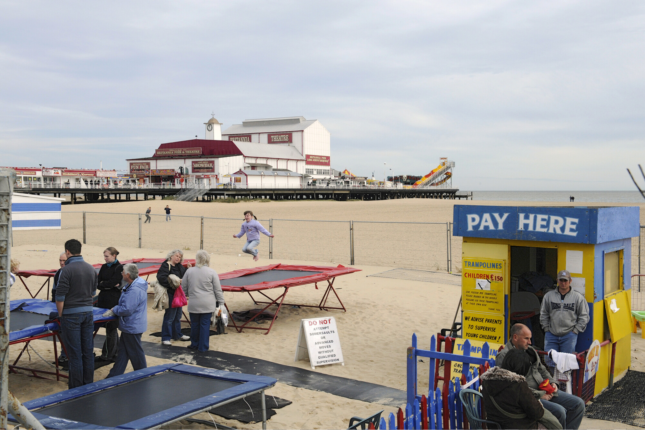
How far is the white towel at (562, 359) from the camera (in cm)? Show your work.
Edges: (550, 357), (576, 357)
Real size ≈ 29.2 cm
Size in the image = 576 − 550 = 26 px
Focal length ≈ 500 px
Distance = focal length × real size ÷ size in the image = 500 × 29.2 ÷ 26 = 561.5 cm
